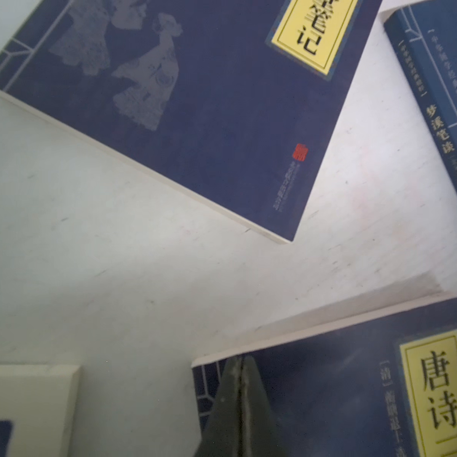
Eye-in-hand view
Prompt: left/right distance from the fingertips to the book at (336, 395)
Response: right: 38mm

